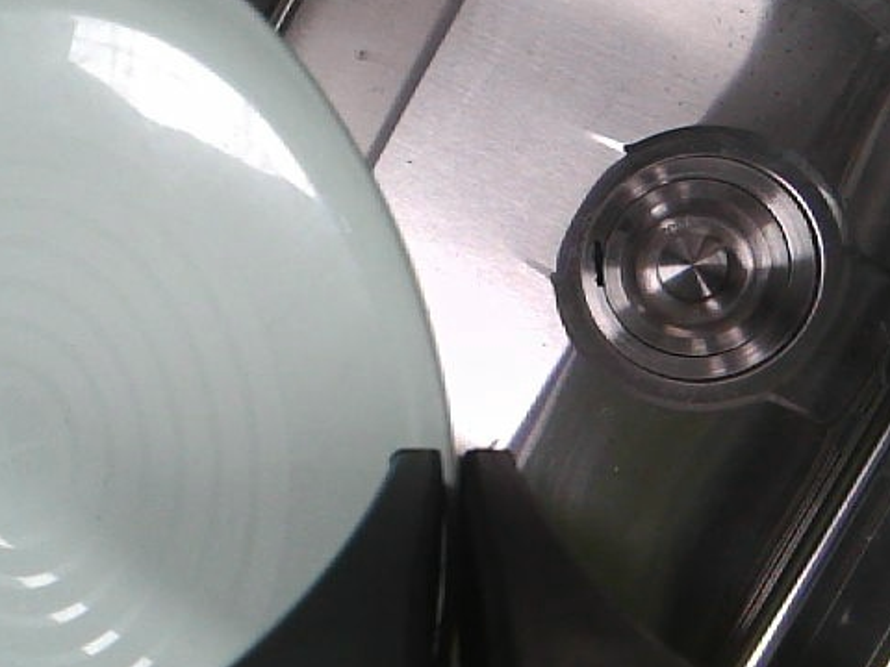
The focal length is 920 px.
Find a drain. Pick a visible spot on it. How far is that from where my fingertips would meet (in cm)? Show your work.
Where the fingertips would meet: pixel (456, 513), depth ≈ 12.0 cm
Drain: pixel (701, 251), depth ≈ 45.0 cm
Forward = object depth - fingertip depth = 45.0 - 12.0 = 33.0 cm
Right of the fingertips ≈ 12.0 cm
Down from the fingertips ≈ -4.7 cm
Straight-line distance = sqrt(forward^2 + right^2 + down^2) = sqrt(33.0^2 + 12.0^2 + (-4.7)^2) = 35.4 cm
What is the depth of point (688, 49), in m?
0.466
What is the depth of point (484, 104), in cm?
50.0
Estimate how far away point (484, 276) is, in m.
0.486
